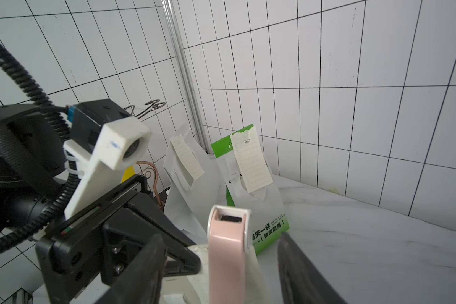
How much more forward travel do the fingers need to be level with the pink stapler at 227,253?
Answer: 1.3 centimeters.
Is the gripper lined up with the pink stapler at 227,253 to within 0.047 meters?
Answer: Yes
